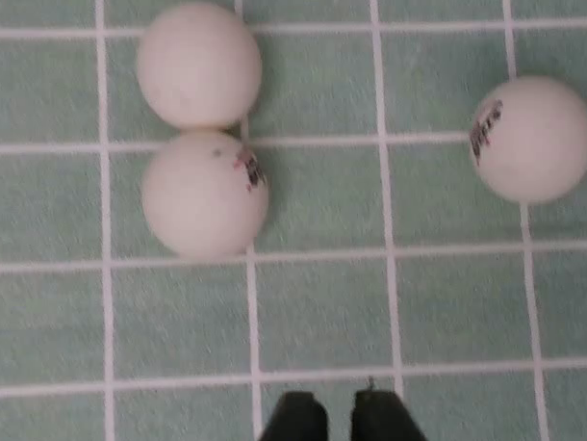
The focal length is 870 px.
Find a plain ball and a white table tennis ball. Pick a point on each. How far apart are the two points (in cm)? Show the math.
Plain ball: at (205, 182), depth ≈ 25.9 cm
White table tennis ball: at (530, 136), depth ≈ 26.7 cm
Difference in the image plane ≈ 10.0 cm
Depth difference = 26.7 - 25.9 = 0.8 cm
Straight-line distance = sqrt(difference in the image plane^2 + depth difference^2) = sqrt(10.0^2 + 0.8^2) = 10.0 cm
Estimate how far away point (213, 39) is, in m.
0.27
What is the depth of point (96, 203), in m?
0.29
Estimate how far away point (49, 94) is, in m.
0.30
